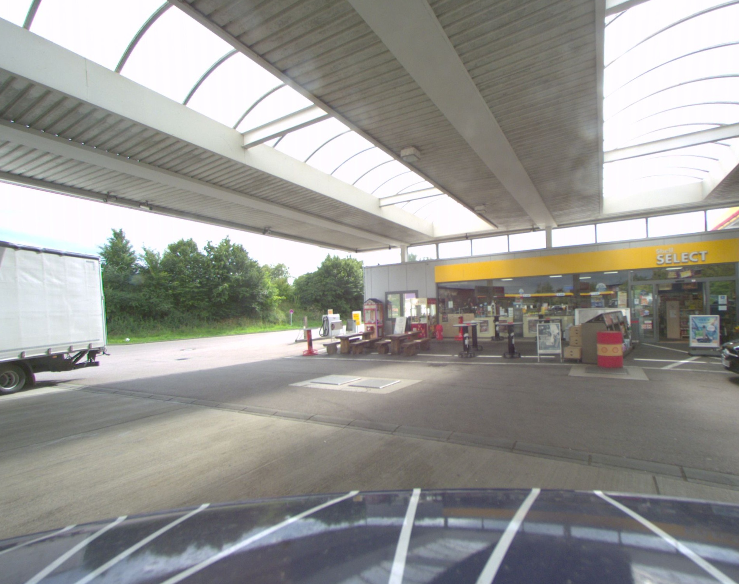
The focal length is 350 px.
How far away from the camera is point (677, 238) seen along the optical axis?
1151 cm

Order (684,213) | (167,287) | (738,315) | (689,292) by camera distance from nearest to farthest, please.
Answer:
(738,315) → (684,213) → (689,292) → (167,287)

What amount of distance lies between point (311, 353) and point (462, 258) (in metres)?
8.06

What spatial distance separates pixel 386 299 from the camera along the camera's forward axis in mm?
18837

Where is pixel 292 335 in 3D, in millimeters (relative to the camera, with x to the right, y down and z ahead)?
(-5825, 3452, 28507)

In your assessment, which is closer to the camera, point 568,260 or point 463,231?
point 568,260

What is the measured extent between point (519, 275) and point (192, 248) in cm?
2809

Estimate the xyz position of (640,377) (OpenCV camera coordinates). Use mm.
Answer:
(6215, 1955, 7221)

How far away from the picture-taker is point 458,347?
48.2 ft

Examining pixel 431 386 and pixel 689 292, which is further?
pixel 689 292

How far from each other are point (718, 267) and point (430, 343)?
417 inches

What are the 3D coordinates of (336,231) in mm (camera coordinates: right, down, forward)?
(-1213, -2358, 14480)

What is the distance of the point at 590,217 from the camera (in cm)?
1275

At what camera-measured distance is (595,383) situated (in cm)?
703

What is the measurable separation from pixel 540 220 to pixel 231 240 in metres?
30.0

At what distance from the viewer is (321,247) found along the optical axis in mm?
18039

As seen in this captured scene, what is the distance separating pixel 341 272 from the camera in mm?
43192

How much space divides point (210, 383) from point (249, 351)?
9.19 metres

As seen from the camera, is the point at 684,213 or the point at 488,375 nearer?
the point at 488,375

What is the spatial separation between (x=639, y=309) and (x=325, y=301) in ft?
109

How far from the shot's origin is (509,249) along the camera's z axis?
15518 millimetres

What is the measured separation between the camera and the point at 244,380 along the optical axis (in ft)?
33.9

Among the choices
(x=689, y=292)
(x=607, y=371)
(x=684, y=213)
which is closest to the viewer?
(x=607, y=371)
